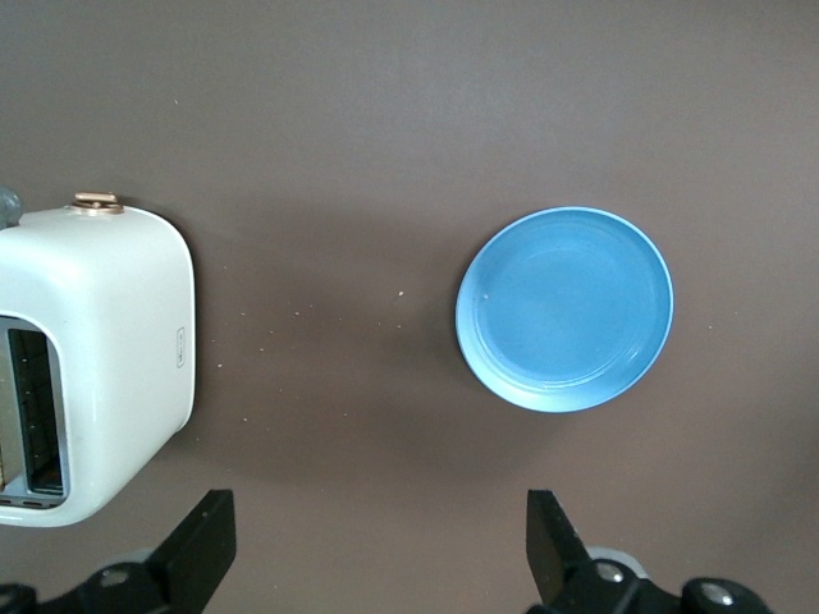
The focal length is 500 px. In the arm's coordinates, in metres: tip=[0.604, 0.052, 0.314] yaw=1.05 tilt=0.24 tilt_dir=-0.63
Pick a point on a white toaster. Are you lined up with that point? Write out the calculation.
White toaster: pixel (95, 269)
Spot straight below the gripper: (410, 267)
Error right in the picture ≈ -0.207 m
Error up in the picture ≈ 0.036 m
Picture right, in the arm's axes = (cos(yaw), sin(yaw)) = (cos(1.05), sin(1.05)) = (0.498, 0.867)
Picture up, in the arm's axes = (-sin(yaw), cos(yaw)) = (-0.867, 0.498)
Move = error right × picture right + error up × picture up = -0.207 × (0.498, 0.867) + 0.036 × (-0.867, 0.498) = (-0.134, -0.162) m
Goal = tip + move = (0.604, 0.052) + (-0.134, -0.162) = (0.470, -0.110) m
Length of the move = √((-0.134)² + (-0.162)²) = 0.210 m
Lined up (within 0.02 m)? 0.210 ≥ 0.02, so no
